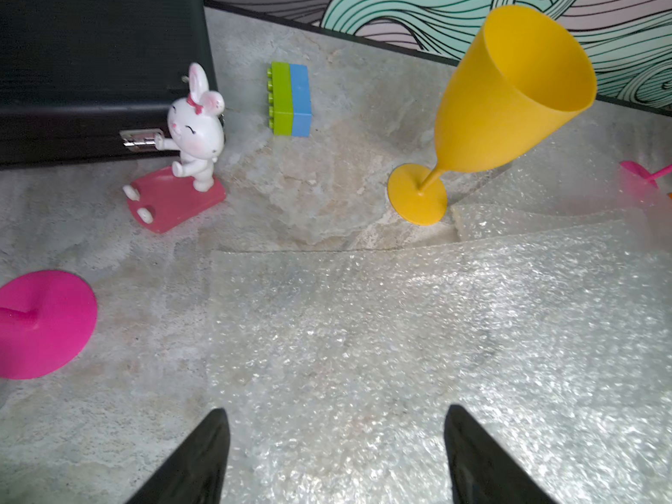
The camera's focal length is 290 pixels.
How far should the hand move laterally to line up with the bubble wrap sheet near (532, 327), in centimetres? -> 20.6 centimetres right, more or less.
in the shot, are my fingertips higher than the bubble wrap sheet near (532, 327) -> No.
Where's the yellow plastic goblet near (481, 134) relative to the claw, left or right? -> right
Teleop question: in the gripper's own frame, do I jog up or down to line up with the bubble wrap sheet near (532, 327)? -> Shift down.
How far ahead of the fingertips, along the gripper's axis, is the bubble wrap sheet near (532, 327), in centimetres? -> Roughly 17.4 centimetres.
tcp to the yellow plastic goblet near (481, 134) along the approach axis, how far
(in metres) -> 0.154 metres ahead.
